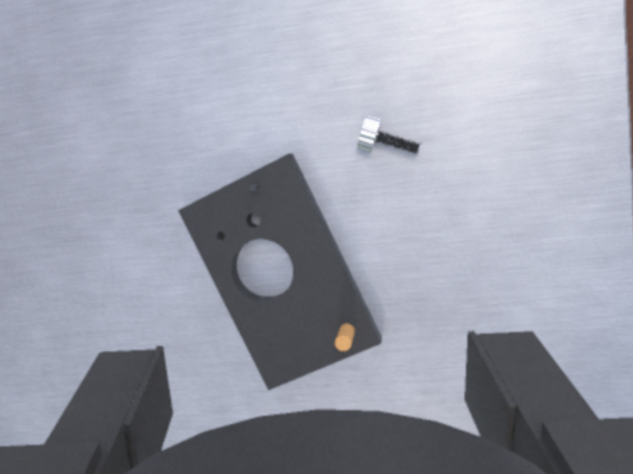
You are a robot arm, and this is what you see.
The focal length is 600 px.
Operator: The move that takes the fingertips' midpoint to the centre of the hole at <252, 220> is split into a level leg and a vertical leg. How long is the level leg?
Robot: Roughly 89 mm
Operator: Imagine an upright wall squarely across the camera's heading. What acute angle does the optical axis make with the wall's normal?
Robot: Roughly 78 degrees
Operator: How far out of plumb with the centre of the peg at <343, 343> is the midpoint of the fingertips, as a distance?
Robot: Roughly 80 mm
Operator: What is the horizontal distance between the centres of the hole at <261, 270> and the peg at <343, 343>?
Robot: Roughly 76 mm
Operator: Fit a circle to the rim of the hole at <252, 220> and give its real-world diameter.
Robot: Roughly 11 mm
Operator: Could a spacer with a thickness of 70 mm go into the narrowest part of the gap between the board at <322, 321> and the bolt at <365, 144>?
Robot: No
